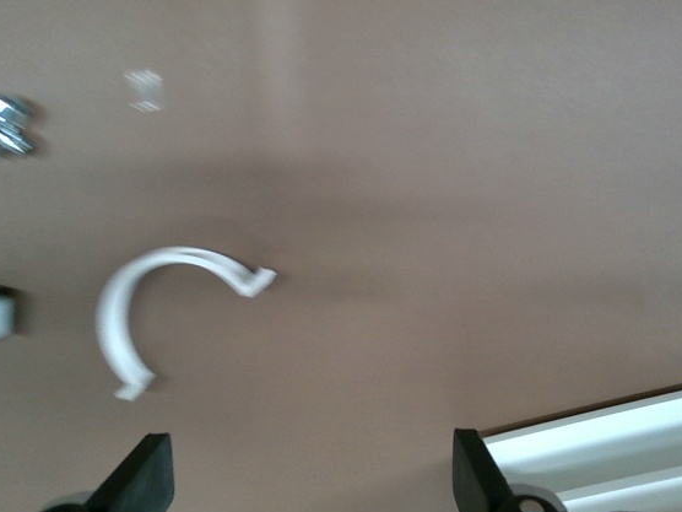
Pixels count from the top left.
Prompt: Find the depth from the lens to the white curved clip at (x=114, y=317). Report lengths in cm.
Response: 46.2 cm

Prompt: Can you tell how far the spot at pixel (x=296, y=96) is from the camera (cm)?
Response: 40.9 cm

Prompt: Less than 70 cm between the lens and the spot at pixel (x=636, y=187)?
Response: yep

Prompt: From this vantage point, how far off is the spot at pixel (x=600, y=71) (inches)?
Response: 15.4 in

